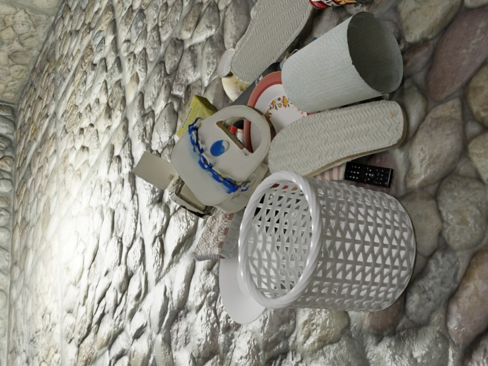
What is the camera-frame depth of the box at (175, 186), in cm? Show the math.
Edge pixels: (139, 159), (213, 210)
Actual span across the line of sight ≈ 18.8 cm
Span in the image = sqrt((213 - 139)^2 + (210 - 159)^2) = 90 px
Focal length ≈ 610 px
Depth = focal length * actual span / span in the image = 610 * 18.8 / 90 = 127.4 cm
